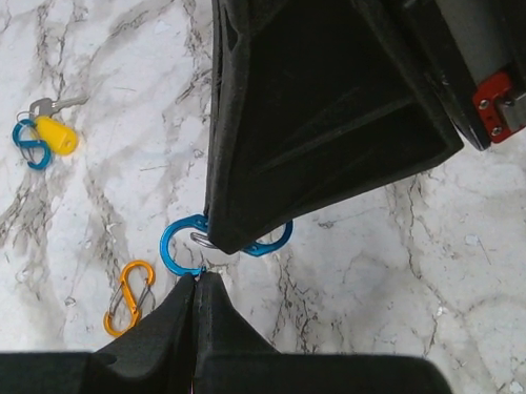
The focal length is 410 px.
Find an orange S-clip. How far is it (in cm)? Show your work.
Location: (134, 305)
Opposite edges: (115, 293), (141, 303)
Size in pixels = √((141 - 115)² + (303 - 293)²) = 28 px
Physical size ≈ 1.9 cm
Depth = focal length · physical size / size in pixels = 410 · 1.9 / 28 = 27.8 cm
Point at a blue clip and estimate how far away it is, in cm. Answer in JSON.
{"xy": [26, 123], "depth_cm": 33.4}
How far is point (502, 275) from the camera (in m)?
0.23
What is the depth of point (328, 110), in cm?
10.7
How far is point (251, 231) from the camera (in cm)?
14.1
